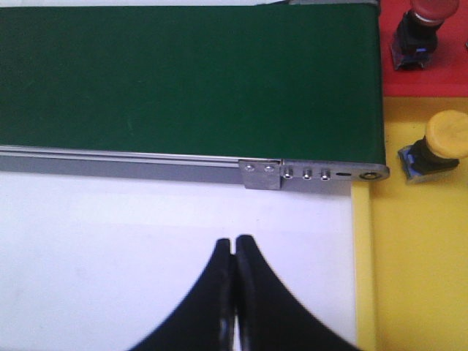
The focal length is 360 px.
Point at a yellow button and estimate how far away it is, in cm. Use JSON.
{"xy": [447, 127], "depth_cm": 26.6}
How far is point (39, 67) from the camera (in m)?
0.340
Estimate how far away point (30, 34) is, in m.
0.354
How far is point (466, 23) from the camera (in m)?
0.383
